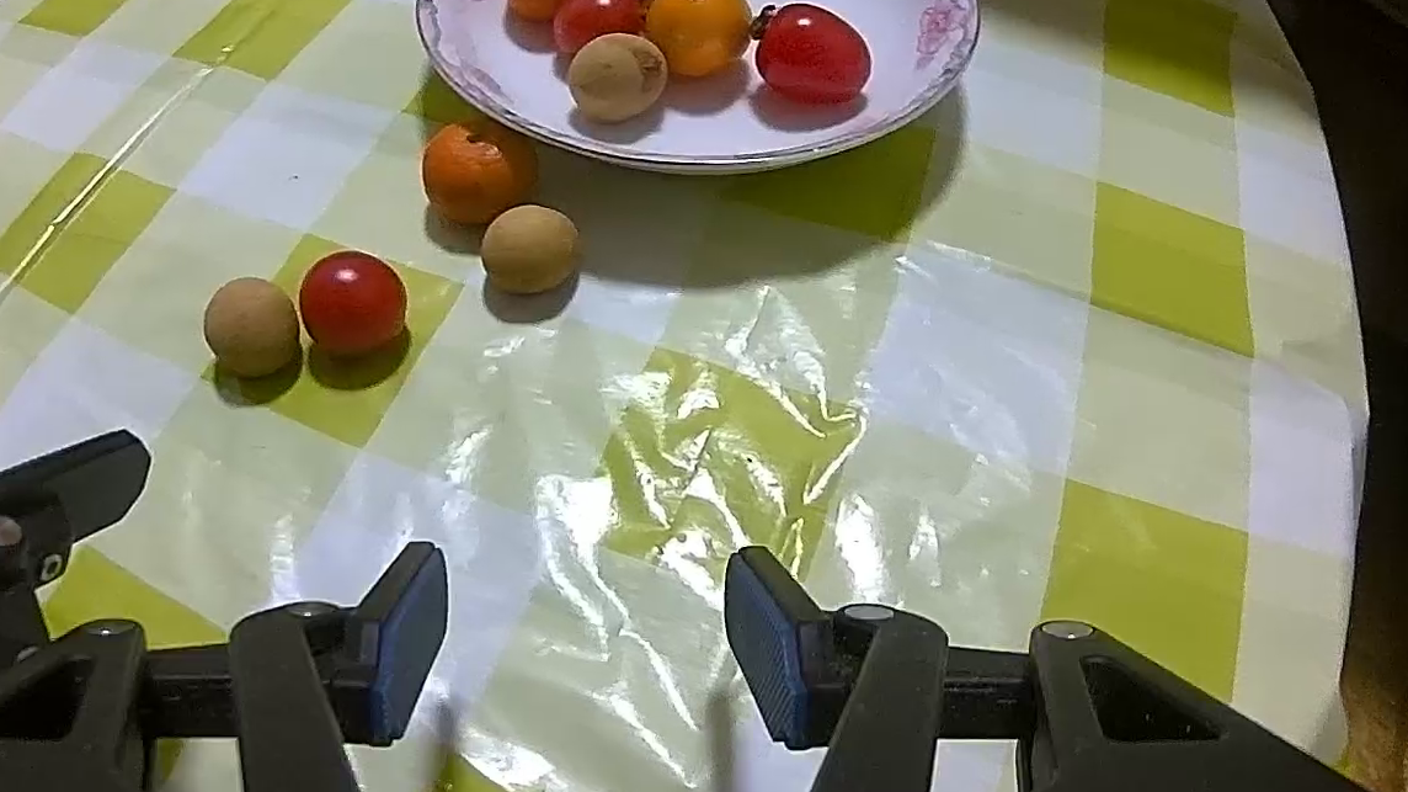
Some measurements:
To put the mandarin located at (475,171) at the image centre by turning the camera, should the camera turn right or left?

Left

Suppose the picture is shown in a mirror. Does the red tomato located at (352,303) then appear on the left?

No

To protect a centred gripper from the red tomato located at (352,303), on which side should a bumper pad go, left or right?

Left

